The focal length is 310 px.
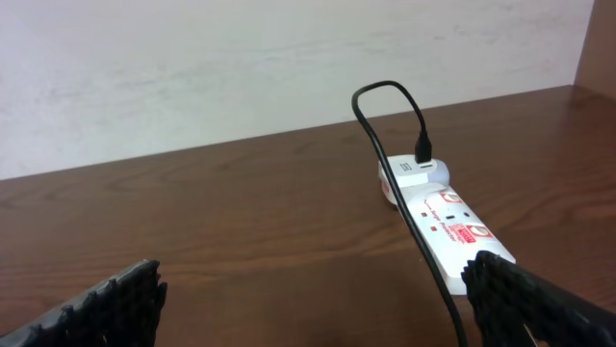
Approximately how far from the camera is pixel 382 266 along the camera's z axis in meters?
0.303

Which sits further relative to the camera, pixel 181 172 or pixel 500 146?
pixel 181 172

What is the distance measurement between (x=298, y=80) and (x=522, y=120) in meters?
0.389

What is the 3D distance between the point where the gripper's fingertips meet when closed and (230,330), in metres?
0.212

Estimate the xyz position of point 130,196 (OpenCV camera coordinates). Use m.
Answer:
(-0.280, 0.039, 0.498)

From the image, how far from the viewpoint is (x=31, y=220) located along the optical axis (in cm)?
48.1

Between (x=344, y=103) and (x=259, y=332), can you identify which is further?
(x=344, y=103)

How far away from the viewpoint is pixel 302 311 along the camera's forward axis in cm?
27.4

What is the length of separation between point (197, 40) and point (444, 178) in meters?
0.451

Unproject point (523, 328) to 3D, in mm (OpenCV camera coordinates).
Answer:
(48, 34, 68)

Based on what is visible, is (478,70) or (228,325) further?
(478,70)

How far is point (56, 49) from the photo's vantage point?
1.708 feet

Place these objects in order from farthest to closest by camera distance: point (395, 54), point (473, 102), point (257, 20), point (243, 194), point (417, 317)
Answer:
point (473, 102) > point (395, 54) > point (257, 20) > point (243, 194) > point (417, 317)

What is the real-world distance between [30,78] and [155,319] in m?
0.654

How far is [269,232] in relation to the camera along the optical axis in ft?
1.216

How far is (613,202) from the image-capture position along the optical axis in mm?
331

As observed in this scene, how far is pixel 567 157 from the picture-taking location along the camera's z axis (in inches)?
16.12

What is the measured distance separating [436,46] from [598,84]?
30.4 centimetres

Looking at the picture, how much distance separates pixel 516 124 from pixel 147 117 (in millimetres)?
650

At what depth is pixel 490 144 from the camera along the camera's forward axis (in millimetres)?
467

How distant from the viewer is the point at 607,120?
1.552ft

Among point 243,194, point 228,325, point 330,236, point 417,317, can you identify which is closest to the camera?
point 417,317

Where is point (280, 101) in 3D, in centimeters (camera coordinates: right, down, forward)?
(-4.7, -13.4, 59.7)

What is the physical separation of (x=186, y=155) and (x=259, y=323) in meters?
0.411

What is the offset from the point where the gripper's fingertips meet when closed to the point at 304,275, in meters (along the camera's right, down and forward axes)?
(0.000, 0.067, 0.214)

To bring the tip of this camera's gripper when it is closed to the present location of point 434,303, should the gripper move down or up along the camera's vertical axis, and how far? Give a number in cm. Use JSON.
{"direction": "down", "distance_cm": 7.5}

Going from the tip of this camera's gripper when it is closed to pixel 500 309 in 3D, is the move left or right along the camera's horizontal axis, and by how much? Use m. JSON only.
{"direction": "right", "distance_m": 0.048}
